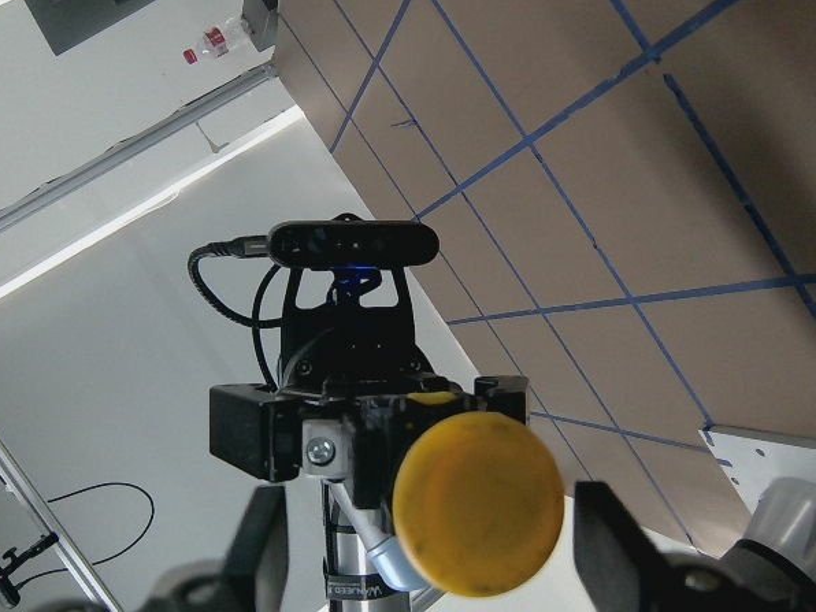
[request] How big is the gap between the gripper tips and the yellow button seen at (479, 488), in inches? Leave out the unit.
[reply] 1.2
